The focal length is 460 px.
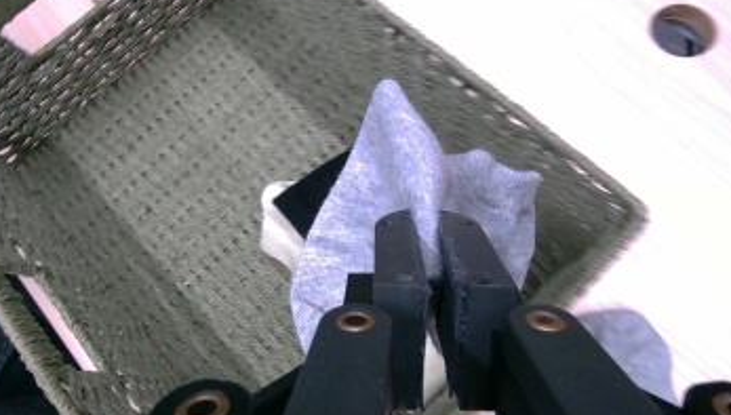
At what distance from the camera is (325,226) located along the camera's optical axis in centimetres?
14.5

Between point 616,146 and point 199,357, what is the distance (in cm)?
34.3

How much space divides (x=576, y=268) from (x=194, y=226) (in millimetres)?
274

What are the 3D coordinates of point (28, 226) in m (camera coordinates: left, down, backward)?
(0.240, 0.014, -0.334)

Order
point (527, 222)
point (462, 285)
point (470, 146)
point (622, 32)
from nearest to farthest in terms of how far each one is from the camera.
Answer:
point (462, 285)
point (527, 222)
point (470, 146)
point (622, 32)

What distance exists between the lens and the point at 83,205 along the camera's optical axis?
37.9cm

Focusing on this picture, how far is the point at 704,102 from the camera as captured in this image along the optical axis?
0.34 m

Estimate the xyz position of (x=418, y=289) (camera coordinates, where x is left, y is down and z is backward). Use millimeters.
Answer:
(-9, 14, -78)

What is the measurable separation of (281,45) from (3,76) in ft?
0.67

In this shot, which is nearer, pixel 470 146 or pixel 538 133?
pixel 538 133

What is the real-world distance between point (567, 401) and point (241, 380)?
30.7 centimetres

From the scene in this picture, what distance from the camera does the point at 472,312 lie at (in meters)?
0.08

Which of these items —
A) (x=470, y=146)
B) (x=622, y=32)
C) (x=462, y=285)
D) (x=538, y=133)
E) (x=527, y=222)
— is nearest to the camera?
(x=462, y=285)

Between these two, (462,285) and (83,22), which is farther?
(83,22)

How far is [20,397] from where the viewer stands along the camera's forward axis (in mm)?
366

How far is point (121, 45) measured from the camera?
0.39m

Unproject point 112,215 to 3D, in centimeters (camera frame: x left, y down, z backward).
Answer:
(20.2, 0.7, -37.3)

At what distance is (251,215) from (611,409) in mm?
327

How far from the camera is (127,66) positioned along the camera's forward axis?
40.6cm

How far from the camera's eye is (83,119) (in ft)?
1.32

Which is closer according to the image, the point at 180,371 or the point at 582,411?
the point at 582,411

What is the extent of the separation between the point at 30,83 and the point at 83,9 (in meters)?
0.13

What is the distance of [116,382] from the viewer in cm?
26.4
